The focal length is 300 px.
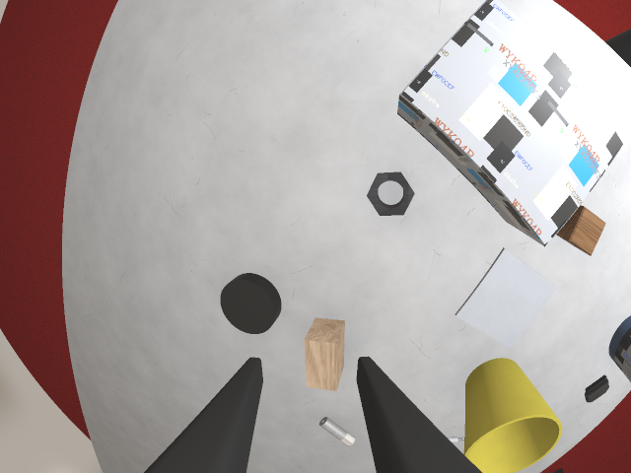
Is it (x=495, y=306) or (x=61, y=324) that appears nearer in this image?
(x=495, y=306)

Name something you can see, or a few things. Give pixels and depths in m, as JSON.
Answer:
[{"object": "plug", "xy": [596, 389], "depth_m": 0.211}, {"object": "box", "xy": [512, 121], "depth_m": 0.134}, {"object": "cap", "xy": [250, 303], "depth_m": 0.274}, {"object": "battery", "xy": [337, 431], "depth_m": 0.303}, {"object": "nut", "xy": [390, 208], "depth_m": 0.221}, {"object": "block", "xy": [324, 354], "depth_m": 0.244}]

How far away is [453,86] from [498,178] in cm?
5.7

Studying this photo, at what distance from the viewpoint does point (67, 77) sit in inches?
45.92

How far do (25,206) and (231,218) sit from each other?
2.588 meters

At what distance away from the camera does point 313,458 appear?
0.347 m

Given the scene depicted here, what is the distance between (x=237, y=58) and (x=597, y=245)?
381 millimetres

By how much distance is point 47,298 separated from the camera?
1762mm

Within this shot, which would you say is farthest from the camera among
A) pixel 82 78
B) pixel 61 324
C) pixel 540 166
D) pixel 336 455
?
pixel 61 324

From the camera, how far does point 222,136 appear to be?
0.846 ft

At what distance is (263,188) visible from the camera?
0.261 m

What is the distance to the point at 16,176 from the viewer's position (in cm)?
155.0

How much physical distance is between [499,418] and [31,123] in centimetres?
267.0

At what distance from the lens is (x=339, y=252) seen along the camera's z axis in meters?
0.258

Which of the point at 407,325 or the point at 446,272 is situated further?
the point at 407,325

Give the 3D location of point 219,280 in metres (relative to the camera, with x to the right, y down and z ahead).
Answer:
(-0.100, 0.046, 0.299)

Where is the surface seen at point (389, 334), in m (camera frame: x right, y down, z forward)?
(0.070, 0.093, 0.267)

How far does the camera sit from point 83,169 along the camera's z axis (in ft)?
1.049
